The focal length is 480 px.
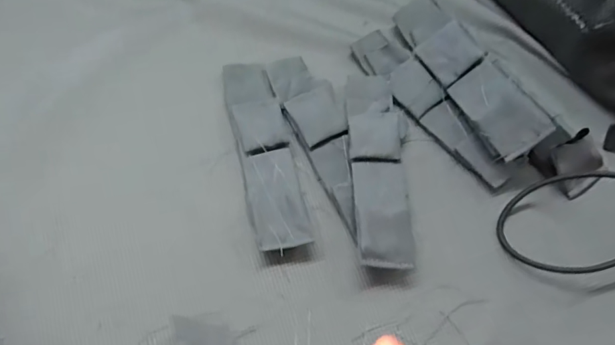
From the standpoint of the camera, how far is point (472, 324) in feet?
1.319

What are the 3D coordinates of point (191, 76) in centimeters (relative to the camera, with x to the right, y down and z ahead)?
(-11.7, -9.6, 47.5)

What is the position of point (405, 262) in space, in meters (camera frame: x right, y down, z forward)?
(0.076, 0.072, 0.388)

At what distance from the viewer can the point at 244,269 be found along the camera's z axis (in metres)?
0.395

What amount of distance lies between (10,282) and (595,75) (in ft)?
1.921

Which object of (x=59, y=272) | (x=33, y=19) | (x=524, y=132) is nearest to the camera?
(x=59, y=272)

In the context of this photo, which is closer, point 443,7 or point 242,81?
point 242,81

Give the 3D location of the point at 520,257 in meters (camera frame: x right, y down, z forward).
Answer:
(0.183, 0.074, 0.434)

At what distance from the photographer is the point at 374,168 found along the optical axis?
17.18 inches

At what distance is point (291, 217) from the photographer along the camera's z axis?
15.74 inches

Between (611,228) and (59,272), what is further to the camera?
(611,228)

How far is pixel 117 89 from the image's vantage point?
0.461 meters

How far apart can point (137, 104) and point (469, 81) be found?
323 millimetres

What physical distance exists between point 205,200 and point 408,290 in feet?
0.624

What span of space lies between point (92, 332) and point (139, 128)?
19.3cm

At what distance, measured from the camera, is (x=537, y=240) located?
450 millimetres

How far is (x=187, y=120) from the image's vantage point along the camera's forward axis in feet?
1.493

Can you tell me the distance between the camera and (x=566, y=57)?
54.2 cm

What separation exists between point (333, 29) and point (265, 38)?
0.252 ft

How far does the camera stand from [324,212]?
0.420 meters

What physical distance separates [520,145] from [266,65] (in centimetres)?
24.7

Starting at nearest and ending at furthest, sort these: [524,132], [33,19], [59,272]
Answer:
[59,272], [524,132], [33,19]

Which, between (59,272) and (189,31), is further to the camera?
(189,31)
